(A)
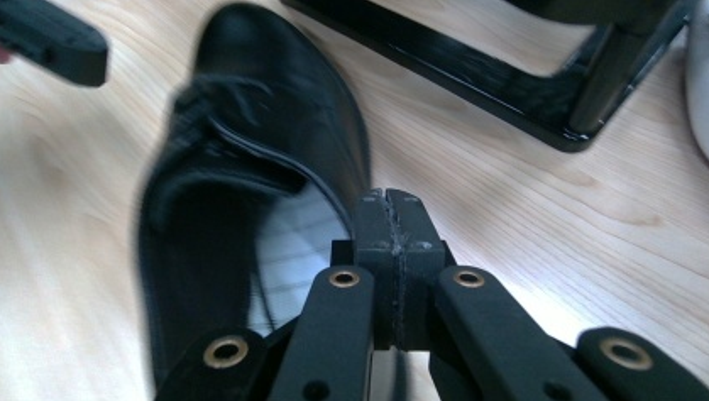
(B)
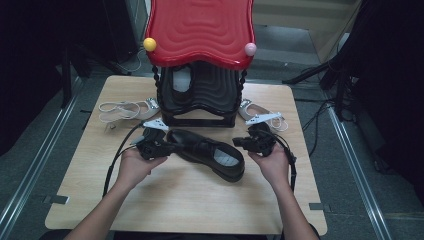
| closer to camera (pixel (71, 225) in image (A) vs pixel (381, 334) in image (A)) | Pixel (381, 334) in image (A) |
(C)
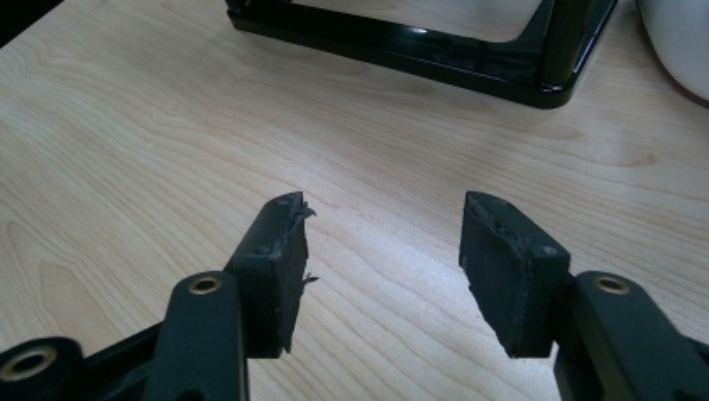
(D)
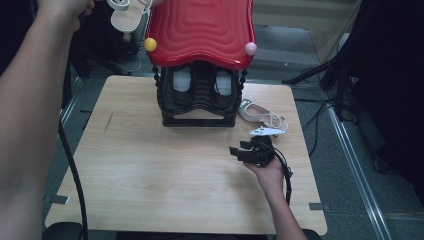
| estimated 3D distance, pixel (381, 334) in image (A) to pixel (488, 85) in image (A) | 18.5 cm |
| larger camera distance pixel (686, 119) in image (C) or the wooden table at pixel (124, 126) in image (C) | The wooden table at pixel (124, 126) in image (C) |
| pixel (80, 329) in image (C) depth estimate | 20.1 cm |
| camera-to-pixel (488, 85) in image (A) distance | 22.0 cm |
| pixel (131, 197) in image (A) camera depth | 25.5 cm |
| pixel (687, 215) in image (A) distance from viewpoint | 17.9 cm |
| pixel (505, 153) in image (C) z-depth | 19.0 cm |
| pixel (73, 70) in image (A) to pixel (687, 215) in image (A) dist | 30.0 cm |
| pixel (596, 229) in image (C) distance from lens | 16.1 cm |
